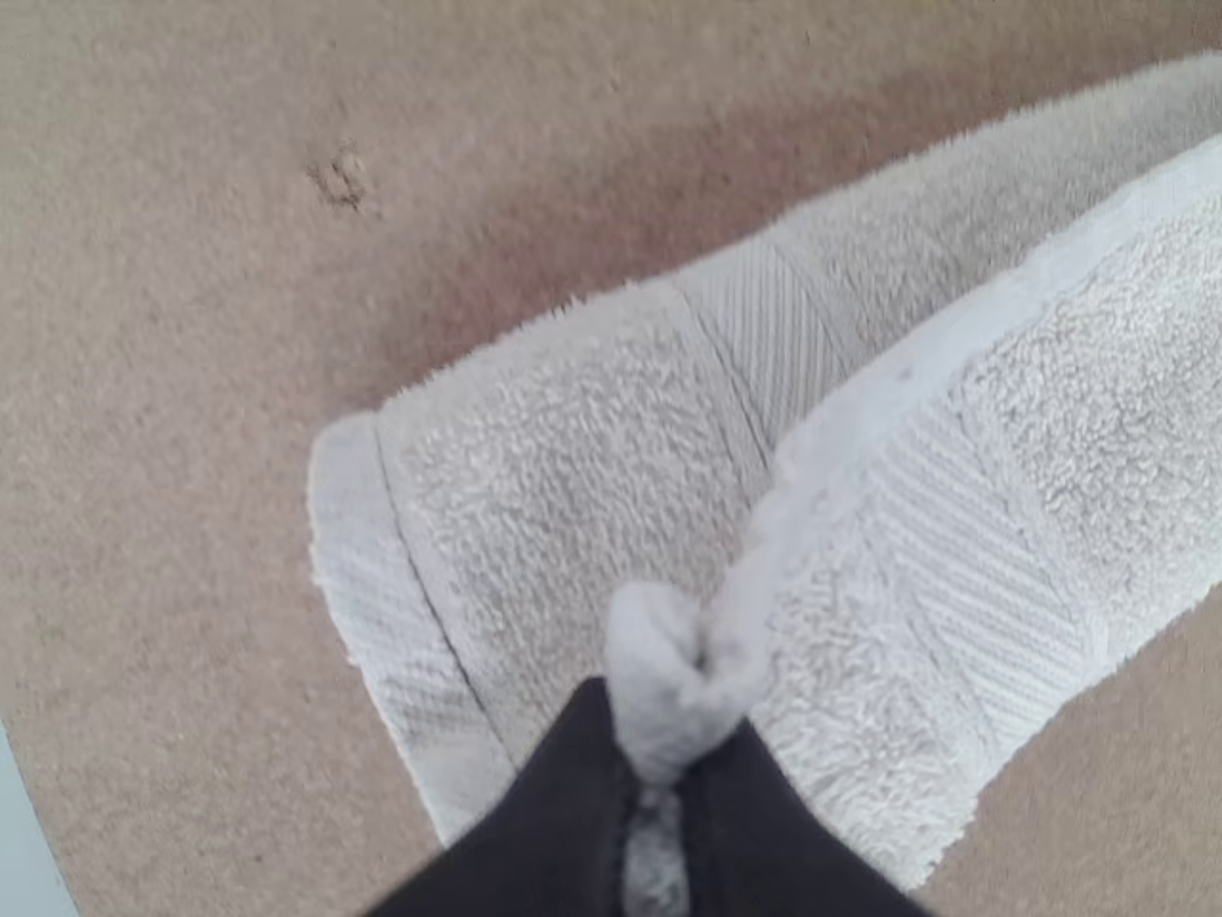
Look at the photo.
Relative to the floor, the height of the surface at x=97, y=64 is 0.0cm.
